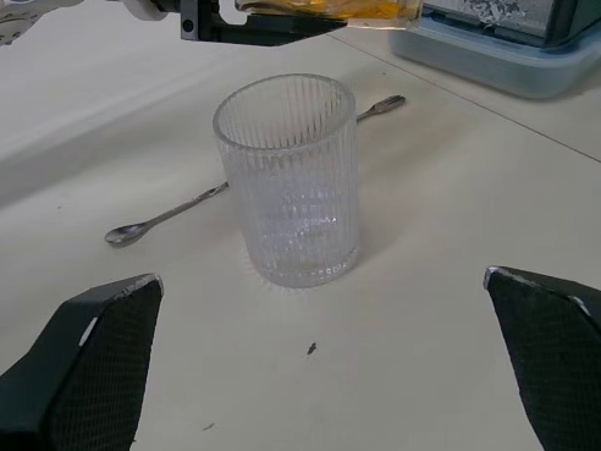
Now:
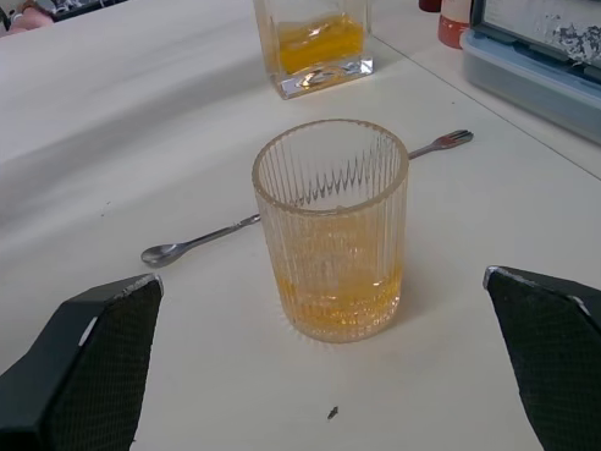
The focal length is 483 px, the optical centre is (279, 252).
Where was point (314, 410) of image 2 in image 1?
[293, 349]
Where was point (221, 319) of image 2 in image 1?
[193, 283]
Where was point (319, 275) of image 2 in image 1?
[284, 218]
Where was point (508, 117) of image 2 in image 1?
[435, 81]
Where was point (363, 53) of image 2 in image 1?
hidden
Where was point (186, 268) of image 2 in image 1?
[151, 243]
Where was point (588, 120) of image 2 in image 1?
[504, 74]
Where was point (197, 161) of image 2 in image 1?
[148, 148]
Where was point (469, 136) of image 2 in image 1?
[402, 100]
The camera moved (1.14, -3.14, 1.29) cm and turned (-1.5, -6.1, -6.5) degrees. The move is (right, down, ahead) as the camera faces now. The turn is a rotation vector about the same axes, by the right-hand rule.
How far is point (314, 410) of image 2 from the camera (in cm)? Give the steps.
Match in image 1: (293, 349)
Lens distortion: small
Without the rotation = (293, 349) rotated by (1.5, 6.1, 6.5) degrees = (334, 340)
Parallax in y = 340 − 410 = -70 px
Pixels from centre = 340 − 252 = 88 px
Depth = (focal length × move down − pixels from centre × move ahead) / parallax = (483 × (-3.14) − 88 × 1.29) / (-70) = (-1516.62 − 113.52) / (-70) = -1630.14 / (-70) = 23.3 cm
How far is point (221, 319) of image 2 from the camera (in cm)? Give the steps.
Match in image 1: (193, 283)
Lens distortion: small
Without the rotation = (193, 283) rotated by (1.5, 6.1, 6.5) degrees = (243, 263)
Parallax in y = 263 − 319 = -56 px
Pixels from centre = 263 − 252 = 11 px
Depth = (focal length × move down − pixels from centre × move ahead) / parallax = (483 × (-3.14) − 11 × 1.29) / (-56) = (-1516.62 − 14.19) / (-56) = -1530.81 / (-56) = 27.3 cm
